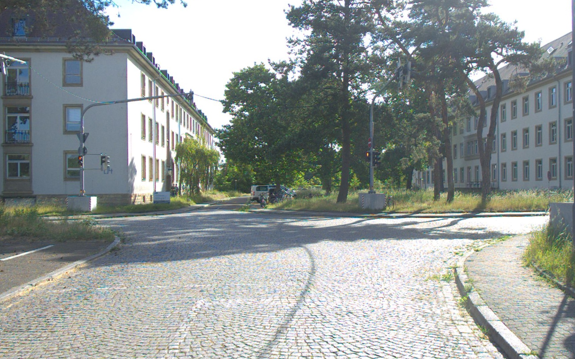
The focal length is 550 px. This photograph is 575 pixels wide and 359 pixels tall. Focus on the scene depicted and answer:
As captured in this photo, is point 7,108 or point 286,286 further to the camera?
point 7,108

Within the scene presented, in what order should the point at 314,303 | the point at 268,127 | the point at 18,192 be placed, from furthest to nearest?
the point at 268,127, the point at 18,192, the point at 314,303

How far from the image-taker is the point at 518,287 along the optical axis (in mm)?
7970

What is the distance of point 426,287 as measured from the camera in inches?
343

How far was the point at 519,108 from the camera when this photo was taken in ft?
208

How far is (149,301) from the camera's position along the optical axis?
757 centimetres

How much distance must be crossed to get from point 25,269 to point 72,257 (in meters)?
1.73

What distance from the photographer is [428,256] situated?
1259 cm

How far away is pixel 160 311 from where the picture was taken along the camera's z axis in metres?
7.02

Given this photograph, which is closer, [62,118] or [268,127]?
[62,118]

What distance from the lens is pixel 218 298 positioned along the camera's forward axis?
7.78m

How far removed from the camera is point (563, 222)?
10.7 metres

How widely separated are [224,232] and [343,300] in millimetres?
11995

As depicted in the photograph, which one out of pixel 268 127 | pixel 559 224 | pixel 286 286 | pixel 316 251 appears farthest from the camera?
pixel 268 127

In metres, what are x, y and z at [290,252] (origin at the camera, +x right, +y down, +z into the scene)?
(0.06, 1.63, 12.95)

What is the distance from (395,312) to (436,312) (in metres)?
0.52

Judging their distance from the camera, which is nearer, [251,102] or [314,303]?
[314,303]

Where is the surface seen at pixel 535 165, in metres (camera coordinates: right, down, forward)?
(27.04, -1.46, 59.55)

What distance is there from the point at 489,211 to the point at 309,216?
1045cm

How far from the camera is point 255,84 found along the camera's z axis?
52095 millimetres

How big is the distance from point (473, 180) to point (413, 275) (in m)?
71.8

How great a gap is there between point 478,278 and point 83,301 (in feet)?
20.1

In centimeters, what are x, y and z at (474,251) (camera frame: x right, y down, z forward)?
(436, 161, 1274)
